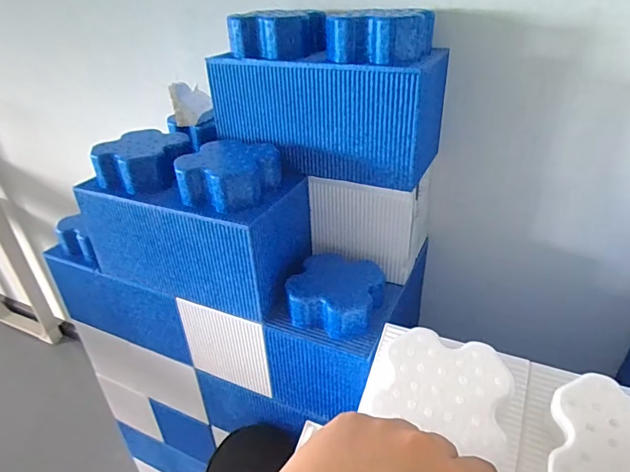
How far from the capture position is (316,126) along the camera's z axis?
1.877 ft

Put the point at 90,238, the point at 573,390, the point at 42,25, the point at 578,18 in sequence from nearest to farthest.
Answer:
the point at 573,390 < the point at 578,18 < the point at 90,238 < the point at 42,25

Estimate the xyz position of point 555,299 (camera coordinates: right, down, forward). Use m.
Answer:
(0.383, 0.101, 0.682)

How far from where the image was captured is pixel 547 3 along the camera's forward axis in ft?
1.68

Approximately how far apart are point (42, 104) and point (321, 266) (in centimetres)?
116.2

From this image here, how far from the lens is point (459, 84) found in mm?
603

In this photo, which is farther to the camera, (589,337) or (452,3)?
(589,337)

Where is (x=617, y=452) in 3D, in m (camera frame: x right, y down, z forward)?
(0.236, 0.169, 0.334)

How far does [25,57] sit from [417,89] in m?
1.22

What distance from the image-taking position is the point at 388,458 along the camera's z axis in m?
0.20

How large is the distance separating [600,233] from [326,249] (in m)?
0.39

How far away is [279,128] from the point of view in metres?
0.59

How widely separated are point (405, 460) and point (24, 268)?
5.432 ft

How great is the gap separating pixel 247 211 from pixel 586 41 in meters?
0.46

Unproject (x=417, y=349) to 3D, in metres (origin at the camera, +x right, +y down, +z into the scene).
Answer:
(0.099, 0.110, 0.414)

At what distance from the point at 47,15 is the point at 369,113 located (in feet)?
3.81

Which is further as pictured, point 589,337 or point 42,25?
point 42,25

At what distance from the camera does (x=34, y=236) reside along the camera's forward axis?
1.47 metres

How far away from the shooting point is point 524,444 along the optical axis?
15.46 inches

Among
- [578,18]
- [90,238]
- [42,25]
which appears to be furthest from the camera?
[42,25]

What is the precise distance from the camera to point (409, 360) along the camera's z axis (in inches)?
16.13

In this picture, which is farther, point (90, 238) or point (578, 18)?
point (90, 238)

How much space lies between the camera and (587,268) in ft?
2.09
